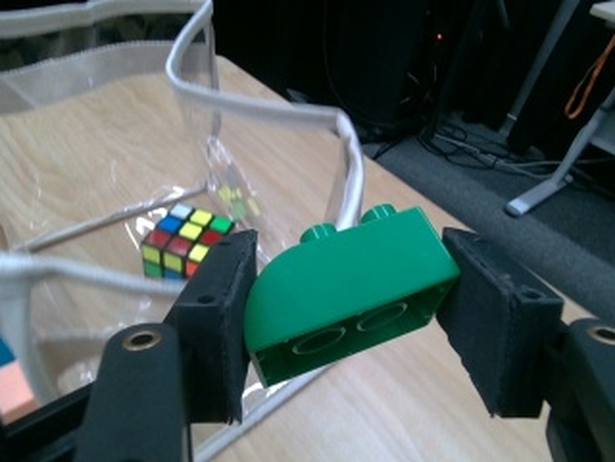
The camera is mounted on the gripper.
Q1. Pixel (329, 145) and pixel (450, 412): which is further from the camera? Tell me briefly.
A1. Pixel (329, 145) is further away.

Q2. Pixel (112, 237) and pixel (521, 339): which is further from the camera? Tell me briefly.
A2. Pixel (112, 237) is further away.

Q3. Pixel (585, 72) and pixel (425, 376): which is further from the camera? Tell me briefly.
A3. Pixel (585, 72) is further away.

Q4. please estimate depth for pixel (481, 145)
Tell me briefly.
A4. It's about 2.031 m away.

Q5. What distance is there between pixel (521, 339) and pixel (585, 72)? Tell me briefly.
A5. About 2.069 m apart.

